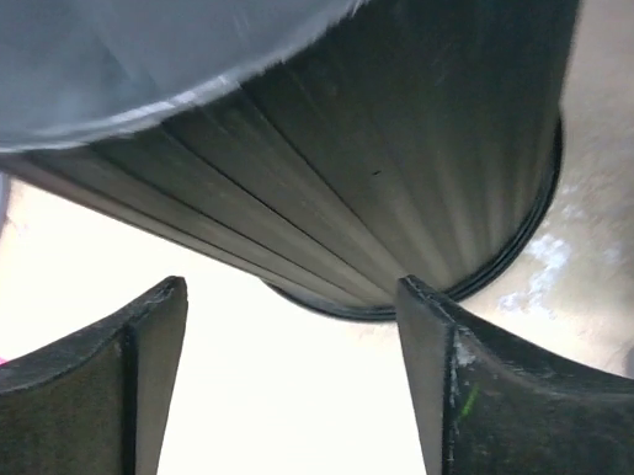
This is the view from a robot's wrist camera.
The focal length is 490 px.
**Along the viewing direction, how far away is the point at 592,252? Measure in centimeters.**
29.5 centimeters

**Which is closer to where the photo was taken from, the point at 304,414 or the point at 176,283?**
the point at 176,283

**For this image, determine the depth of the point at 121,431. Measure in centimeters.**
9.3 centimeters

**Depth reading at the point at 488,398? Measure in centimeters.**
8.3 centimeters

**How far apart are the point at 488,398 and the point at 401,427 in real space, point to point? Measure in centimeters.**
24.8 centimeters

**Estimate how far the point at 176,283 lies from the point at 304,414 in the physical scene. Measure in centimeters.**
22.3 centimeters

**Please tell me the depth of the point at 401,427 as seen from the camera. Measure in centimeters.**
31.0 centimeters

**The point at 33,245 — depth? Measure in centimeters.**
42.8 centimeters

